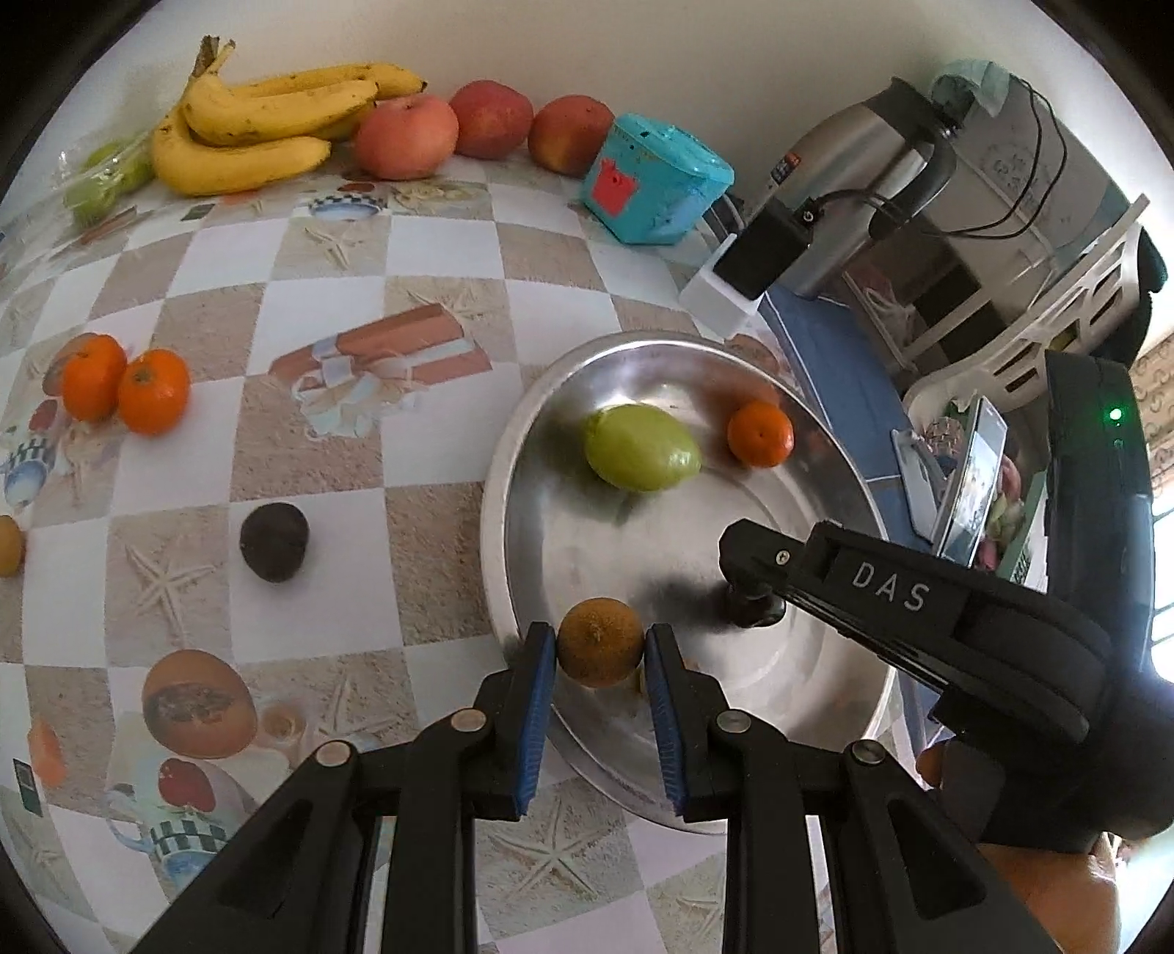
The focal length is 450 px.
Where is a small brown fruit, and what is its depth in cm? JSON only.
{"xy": [600, 641], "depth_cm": 11.7}
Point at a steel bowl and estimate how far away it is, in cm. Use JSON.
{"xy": [514, 470], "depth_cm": 15.4}
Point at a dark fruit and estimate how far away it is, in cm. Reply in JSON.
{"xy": [274, 541], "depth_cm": 12.1}
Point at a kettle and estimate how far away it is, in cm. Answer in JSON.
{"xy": [866, 177], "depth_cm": 26.7}
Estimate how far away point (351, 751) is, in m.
0.065
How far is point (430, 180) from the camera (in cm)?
23.9
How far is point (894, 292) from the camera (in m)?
0.469
